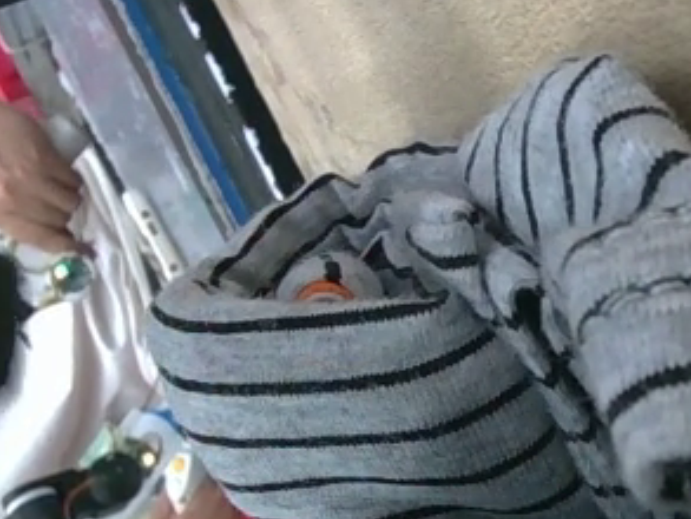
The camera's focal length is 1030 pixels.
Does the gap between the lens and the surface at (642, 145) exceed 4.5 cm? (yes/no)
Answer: Yes
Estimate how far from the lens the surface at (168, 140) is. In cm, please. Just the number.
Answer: 37.2
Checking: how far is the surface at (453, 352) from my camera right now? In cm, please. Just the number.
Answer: 9.2
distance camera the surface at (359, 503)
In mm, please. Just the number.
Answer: 99
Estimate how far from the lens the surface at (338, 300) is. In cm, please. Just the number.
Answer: 10.0
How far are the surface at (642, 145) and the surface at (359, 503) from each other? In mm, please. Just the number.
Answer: 46
